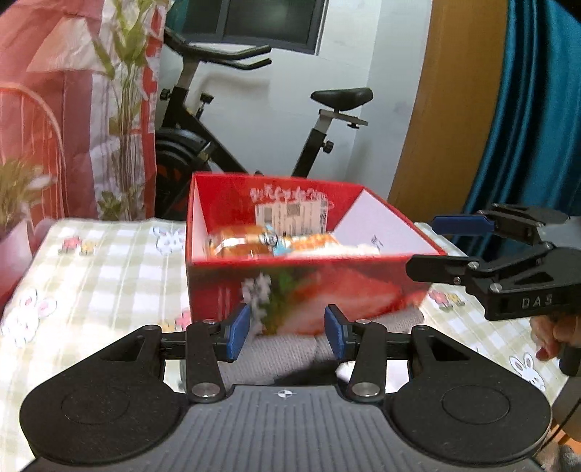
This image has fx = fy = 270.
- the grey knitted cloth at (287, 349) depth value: 10.5 inches
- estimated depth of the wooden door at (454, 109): 26.2 inches
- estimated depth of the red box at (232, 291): 9.4 inches
